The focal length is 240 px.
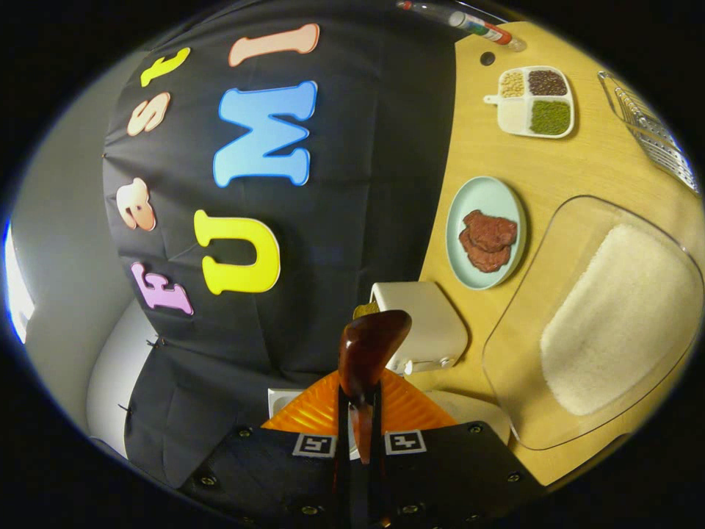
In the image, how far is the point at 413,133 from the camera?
1.646 feet

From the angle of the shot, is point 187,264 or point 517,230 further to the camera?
point 187,264

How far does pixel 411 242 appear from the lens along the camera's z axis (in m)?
0.672

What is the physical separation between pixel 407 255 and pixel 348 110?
49.6cm

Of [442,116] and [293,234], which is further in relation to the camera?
[293,234]

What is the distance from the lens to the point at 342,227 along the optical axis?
0.656 meters

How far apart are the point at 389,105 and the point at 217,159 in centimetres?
50.2

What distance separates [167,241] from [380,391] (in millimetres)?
932

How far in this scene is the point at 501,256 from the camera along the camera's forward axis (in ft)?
1.055

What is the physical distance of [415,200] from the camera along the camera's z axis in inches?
23.91

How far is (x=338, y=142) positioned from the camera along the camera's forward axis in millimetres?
525

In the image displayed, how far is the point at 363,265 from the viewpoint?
71.3 cm

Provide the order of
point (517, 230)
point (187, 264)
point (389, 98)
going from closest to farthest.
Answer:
point (517, 230), point (389, 98), point (187, 264)

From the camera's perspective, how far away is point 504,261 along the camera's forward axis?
1.034ft

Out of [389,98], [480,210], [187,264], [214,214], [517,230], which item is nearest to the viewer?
[517,230]

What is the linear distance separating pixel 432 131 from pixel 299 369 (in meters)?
1.124

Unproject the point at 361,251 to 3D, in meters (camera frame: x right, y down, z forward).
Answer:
(0.027, -0.043, 0.691)

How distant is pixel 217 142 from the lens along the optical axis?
0.510 m

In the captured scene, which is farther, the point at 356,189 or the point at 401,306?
the point at 356,189

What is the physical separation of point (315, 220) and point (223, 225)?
0.982 feet

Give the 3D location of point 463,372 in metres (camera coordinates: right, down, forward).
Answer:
(0.241, 0.267, 0.421)

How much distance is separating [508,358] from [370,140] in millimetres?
614

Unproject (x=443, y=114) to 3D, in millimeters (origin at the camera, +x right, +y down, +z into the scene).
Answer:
(233, -441, 458)
